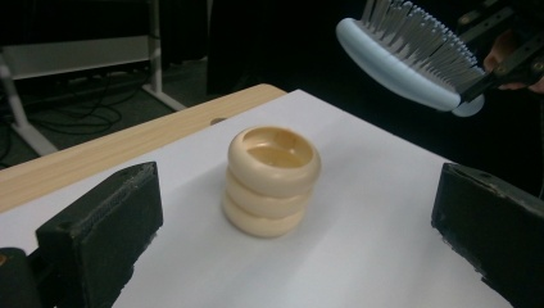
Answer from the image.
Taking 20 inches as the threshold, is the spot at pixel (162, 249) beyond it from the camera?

no

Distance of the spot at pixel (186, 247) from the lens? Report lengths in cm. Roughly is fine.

29 centimeters

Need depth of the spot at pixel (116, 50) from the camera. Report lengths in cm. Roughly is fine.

153 centimeters

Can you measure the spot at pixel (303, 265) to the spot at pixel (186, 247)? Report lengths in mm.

127 millimeters

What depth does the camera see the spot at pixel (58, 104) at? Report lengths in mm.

1559 millimeters

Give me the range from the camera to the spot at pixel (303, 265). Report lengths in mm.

305 millimeters

